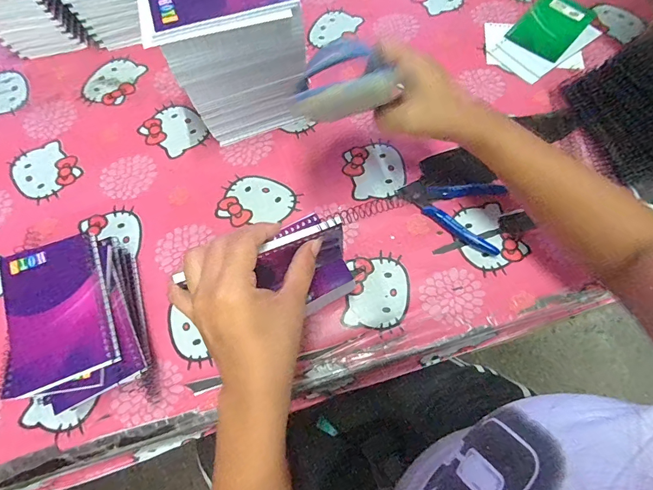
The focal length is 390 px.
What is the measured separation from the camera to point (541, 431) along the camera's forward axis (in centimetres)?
20.2

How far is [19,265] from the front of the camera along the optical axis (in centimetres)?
37.4

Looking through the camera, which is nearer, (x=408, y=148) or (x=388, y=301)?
(x=388, y=301)

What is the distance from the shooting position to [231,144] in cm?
49.6

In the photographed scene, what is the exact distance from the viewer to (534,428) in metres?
0.207

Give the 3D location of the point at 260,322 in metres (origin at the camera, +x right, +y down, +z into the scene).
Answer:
(-0.042, 0.051, 0.255)

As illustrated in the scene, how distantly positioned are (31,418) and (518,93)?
2.169 feet

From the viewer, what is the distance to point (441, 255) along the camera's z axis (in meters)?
0.423

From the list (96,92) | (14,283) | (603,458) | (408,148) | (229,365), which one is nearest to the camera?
(603,458)

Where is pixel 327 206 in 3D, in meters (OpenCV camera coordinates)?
(0.002, -0.045, 0.455)

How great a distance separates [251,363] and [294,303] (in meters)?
0.050

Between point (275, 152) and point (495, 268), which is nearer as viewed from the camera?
point (495, 268)

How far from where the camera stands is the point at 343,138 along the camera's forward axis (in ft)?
1.618

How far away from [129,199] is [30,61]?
301 mm

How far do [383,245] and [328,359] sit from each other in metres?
0.136

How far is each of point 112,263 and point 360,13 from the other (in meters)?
0.487

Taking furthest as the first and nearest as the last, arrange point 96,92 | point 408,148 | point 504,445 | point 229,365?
point 96,92
point 408,148
point 229,365
point 504,445

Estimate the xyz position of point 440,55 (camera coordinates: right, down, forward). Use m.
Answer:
(0.162, -0.268, 0.540)

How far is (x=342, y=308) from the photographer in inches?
15.98

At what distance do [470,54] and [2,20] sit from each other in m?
0.623

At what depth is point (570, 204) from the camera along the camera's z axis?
34.1cm

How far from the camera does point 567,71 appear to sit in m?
0.495

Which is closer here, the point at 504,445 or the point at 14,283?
the point at 504,445
